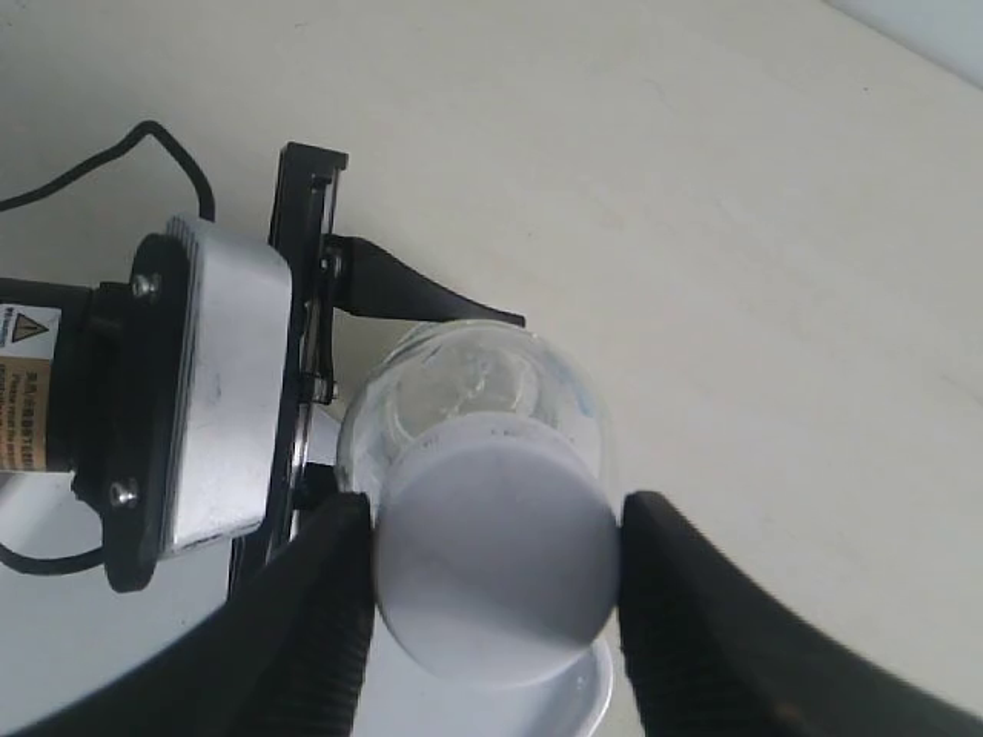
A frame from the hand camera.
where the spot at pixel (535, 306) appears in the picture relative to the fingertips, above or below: above
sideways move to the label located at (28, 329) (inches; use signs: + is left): 4.5
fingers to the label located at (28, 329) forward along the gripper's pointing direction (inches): 3.1
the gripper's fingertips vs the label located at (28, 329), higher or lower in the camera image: lower
